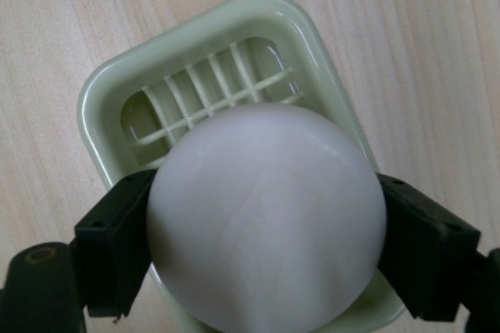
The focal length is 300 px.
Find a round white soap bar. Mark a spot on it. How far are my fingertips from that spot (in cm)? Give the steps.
Where the fingertips would meet: pixel (252, 183), depth ≈ 11.2 cm
Round white soap bar: pixel (267, 224), depth ≈ 6.6 cm
Ahead = object depth - fingertip depth = 6.6 - 11.2 = -4.6 cm
Right of the fingertips ≈ 0.0 cm
Down from the fingertips ≈ 0.6 cm
Distance = √(ahead² + right² + down²) = √((-4.6)² + 0.0² + 0.6²) = 4.6 cm
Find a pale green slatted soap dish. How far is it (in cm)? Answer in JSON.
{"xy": [242, 56], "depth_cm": 10.8}
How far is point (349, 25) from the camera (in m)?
0.126
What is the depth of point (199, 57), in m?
0.103
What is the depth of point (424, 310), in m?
0.068
